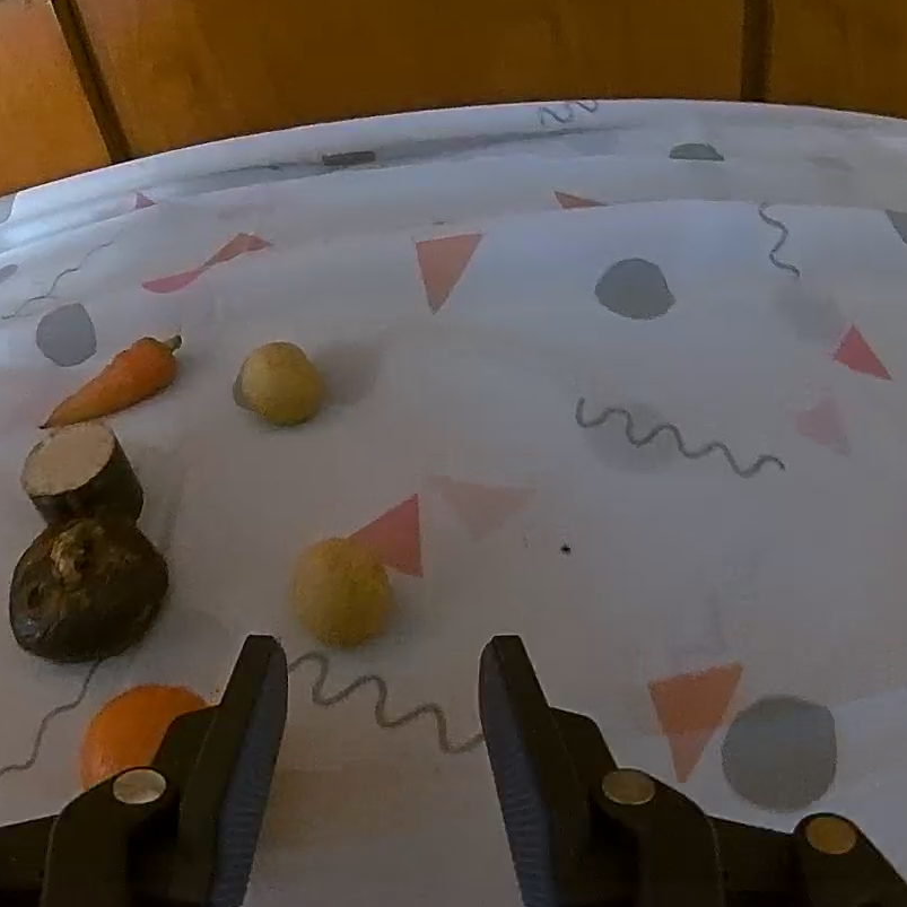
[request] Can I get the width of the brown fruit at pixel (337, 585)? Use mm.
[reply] Somewhere near 24 mm.
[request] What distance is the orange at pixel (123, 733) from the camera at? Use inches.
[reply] It's about 4.9 in away.
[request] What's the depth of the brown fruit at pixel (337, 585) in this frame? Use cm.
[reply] The brown fruit at pixel (337, 585) sits about 16.3 cm away.
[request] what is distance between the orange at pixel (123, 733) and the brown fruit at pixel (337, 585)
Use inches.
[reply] I get 2.4 in.
